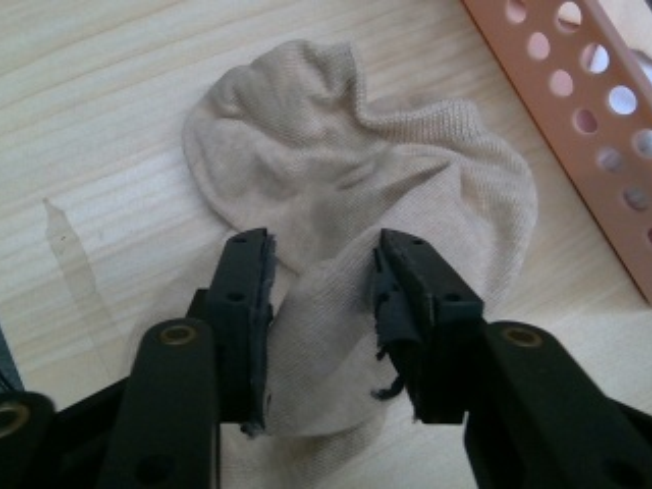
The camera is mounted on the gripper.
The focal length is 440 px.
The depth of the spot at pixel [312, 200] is 15 centimetres.
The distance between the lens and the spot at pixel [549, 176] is 18 centimetres.
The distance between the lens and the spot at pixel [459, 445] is 16 centimetres.
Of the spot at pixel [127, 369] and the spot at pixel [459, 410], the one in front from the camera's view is the spot at pixel [459, 410].
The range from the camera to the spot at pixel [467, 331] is 8 centimetres.
